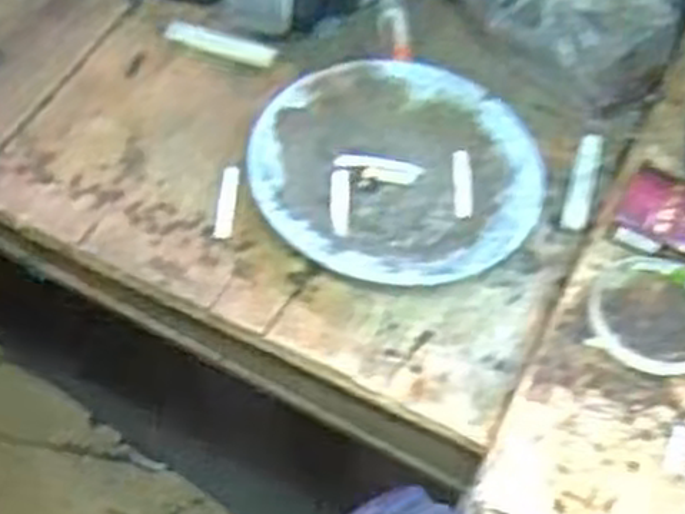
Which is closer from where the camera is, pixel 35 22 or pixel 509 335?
pixel 509 335

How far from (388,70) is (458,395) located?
0.818 feet

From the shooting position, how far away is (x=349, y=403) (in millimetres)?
664

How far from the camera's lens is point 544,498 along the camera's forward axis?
1.917ft

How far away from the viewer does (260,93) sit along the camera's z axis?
2.488ft

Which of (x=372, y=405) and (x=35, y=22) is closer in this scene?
(x=372, y=405)

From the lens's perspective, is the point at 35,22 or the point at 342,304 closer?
the point at 342,304

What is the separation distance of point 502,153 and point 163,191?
233 mm

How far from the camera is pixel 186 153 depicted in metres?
0.731

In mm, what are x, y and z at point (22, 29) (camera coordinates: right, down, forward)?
(-238, -166, 782)

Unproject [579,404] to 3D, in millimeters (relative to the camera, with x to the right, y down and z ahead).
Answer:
(143, 90, 626)

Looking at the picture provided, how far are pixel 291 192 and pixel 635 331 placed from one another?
24.0 centimetres

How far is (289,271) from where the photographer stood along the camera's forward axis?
67.8 cm

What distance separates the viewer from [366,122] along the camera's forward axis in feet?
2.426

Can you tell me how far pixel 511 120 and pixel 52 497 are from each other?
2.894 ft

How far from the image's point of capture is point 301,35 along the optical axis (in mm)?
795

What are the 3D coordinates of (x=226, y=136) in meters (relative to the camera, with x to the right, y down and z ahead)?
(-0.082, -0.082, 0.738)

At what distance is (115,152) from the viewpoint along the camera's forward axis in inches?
28.71

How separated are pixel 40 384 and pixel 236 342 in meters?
0.802

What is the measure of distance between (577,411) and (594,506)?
0.196 feet

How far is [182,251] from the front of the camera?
67.6 cm
